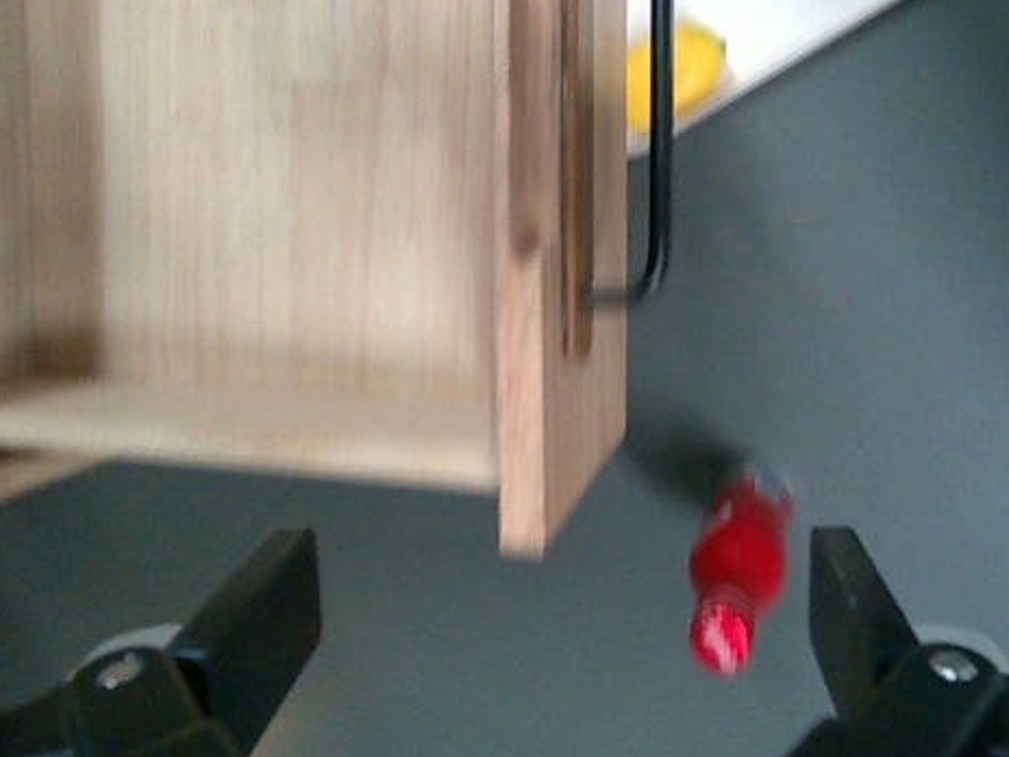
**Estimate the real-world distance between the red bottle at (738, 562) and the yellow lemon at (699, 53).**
29.0 cm

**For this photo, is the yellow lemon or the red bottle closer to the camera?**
The red bottle

